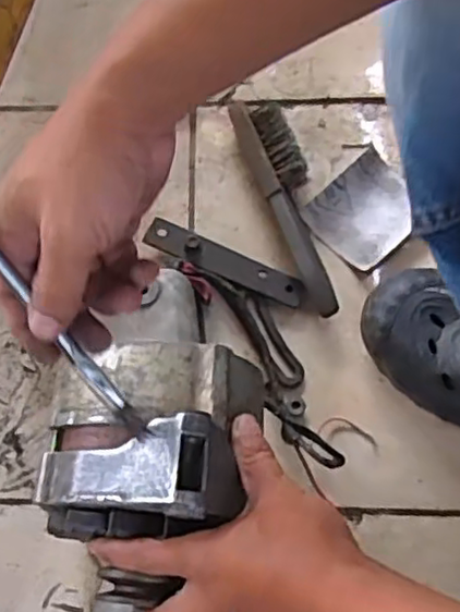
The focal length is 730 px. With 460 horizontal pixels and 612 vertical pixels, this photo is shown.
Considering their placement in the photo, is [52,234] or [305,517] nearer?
[52,234]

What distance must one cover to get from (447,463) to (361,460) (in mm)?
73

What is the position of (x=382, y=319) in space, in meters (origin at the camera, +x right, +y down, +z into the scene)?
(0.129, 0.011, 0.641)

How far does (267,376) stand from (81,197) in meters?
0.382

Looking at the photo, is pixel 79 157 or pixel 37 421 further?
pixel 37 421

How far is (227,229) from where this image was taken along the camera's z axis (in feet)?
2.363

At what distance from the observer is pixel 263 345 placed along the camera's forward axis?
0.668 metres

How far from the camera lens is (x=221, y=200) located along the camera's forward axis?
72.6 centimetres

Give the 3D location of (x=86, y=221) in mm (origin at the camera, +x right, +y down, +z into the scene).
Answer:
(-63, -37, 312)

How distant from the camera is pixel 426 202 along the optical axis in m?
0.385

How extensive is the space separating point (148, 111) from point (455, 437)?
18.32 inches

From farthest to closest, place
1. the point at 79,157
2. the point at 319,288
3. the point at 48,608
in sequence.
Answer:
the point at 319,288 > the point at 48,608 > the point at 79,157

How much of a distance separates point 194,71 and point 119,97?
34 millimetres

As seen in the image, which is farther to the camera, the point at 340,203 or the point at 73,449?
the point at 340,203

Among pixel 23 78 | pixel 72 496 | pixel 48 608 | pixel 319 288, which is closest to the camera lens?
pixel 72 496

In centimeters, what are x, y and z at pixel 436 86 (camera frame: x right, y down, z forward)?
(9.6, -10.4, 35.1)

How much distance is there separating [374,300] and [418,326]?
0.044 metres

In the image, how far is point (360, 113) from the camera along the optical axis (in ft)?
2.477

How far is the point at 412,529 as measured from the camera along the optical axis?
24.86 inches

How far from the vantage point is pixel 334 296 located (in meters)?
0.676

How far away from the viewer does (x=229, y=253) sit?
2.263 feet

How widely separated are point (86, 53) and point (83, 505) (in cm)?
53.4

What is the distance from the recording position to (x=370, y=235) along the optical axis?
2.331 ft
